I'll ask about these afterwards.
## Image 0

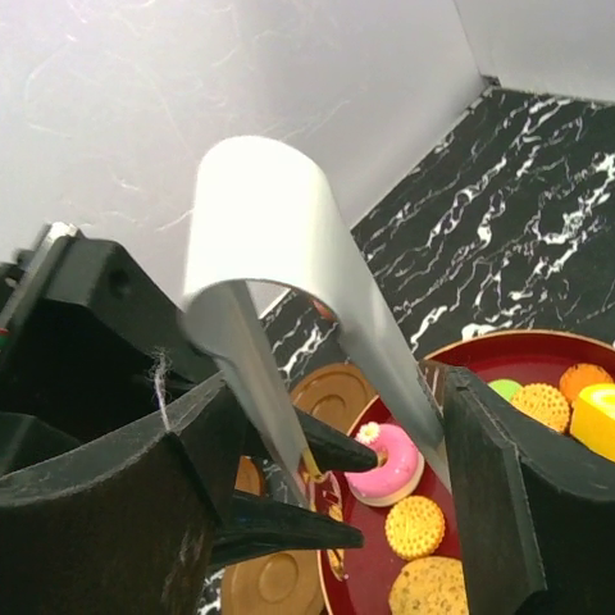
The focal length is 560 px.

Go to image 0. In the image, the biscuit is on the right.
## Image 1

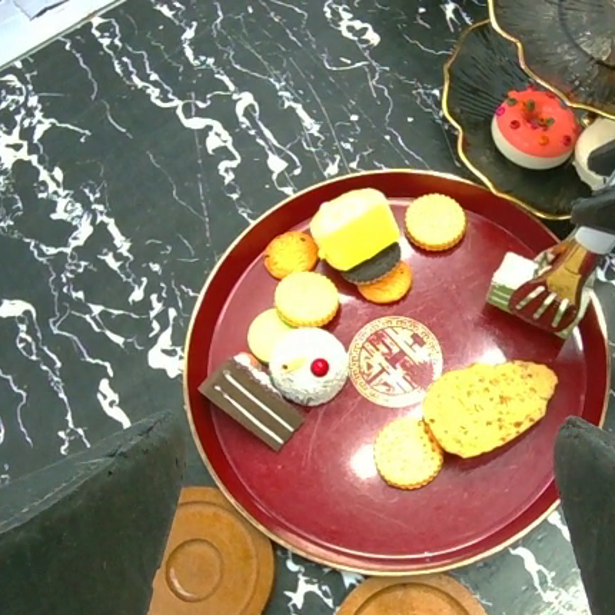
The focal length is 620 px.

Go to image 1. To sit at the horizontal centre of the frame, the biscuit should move left.
